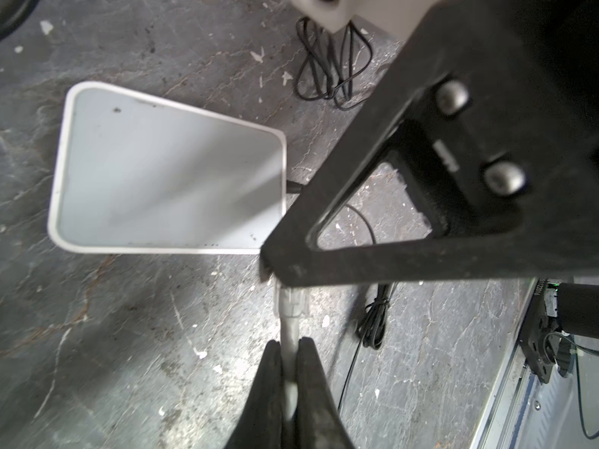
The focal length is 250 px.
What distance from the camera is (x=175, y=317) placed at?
0.134 metres

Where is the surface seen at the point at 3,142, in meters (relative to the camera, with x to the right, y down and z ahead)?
(-0.129, -0.033, 0.103)

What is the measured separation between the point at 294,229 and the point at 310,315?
0.117m

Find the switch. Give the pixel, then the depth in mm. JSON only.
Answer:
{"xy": [164, 174], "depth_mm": 116}

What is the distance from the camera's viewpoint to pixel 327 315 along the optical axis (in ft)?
0.607

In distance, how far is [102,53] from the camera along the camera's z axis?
4.91 inches

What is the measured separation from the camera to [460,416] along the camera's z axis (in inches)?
10.04

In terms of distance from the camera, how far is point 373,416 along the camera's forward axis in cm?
19.9

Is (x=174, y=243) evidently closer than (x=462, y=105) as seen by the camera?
No

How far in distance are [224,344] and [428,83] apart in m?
0.147

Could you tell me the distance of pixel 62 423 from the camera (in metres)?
0.108

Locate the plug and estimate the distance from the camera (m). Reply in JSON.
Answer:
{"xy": [294, 301], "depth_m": 0.084}

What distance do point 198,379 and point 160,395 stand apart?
18 mm

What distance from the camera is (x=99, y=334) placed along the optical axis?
11.7 centimetres

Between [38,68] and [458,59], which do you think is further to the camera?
[38,68]

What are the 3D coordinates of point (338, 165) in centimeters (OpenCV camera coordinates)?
(1.1, -1.6, 7.2)

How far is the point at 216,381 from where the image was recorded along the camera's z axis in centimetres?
14.2

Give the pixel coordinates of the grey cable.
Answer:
(287, 329)

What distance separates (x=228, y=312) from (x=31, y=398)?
8.5 cm

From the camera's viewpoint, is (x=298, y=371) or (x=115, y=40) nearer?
(x=298, y=371)
